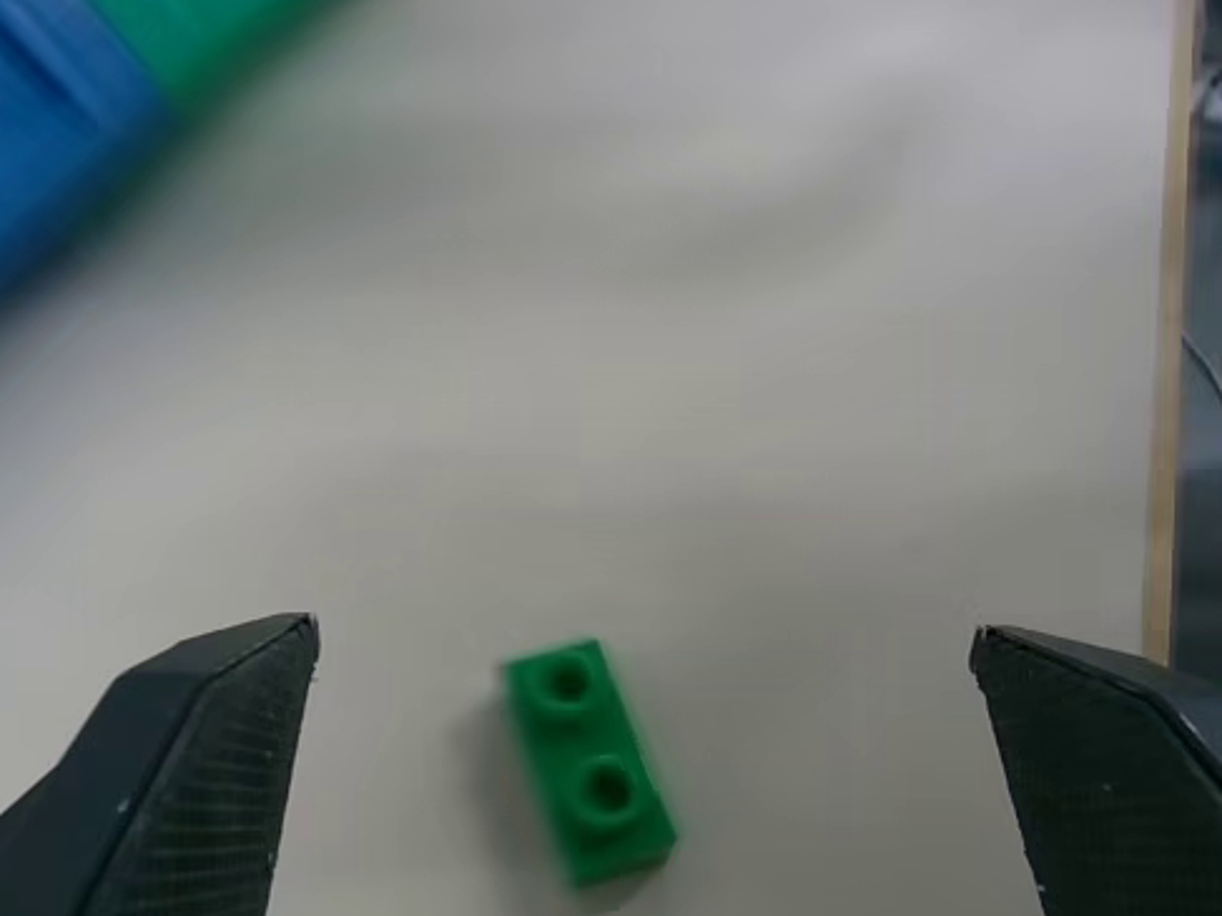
Width across the green block at (598,796), please. Report lengths in cm.
=> 1.5
camera to the green block at (598,796) distance pls
Report lengths in cm.
=> 13.6
Give an estimate of the overall length of the green block at (598,796). Report lengths in cm.
=> 3.2
